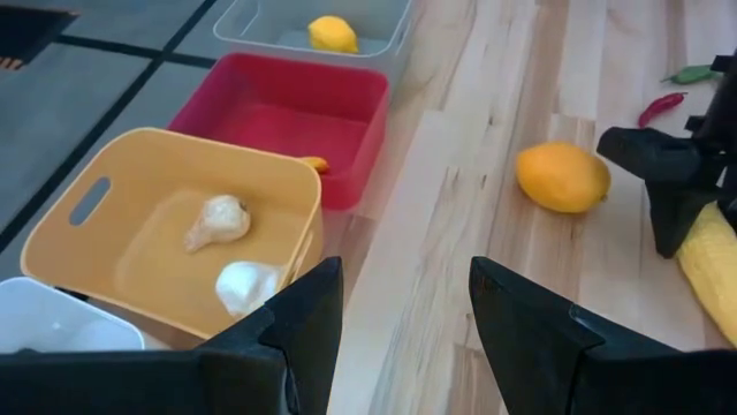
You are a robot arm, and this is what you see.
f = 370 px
Should the camera swing left or right to bring the orange basket @ (173, 231) toward the centre of the view?
A. left B. right

A

Which way, left or right, is the wrong direction to pan the camera to centre the orange basket @ (173, 231)?
A. right B. left

A

